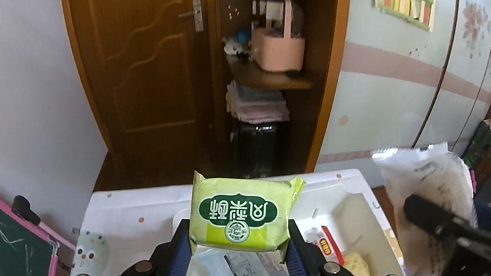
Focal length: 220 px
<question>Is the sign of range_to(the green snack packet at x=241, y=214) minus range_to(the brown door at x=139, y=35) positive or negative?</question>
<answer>negative</answer>
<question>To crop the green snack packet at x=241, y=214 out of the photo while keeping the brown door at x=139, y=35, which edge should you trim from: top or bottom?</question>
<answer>bottom</answer>
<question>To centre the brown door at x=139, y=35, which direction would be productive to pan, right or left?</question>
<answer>left</answer>
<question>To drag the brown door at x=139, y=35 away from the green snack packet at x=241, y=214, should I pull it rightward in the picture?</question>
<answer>no</answer>
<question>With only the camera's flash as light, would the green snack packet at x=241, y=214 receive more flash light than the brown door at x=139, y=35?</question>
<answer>yes</answer>
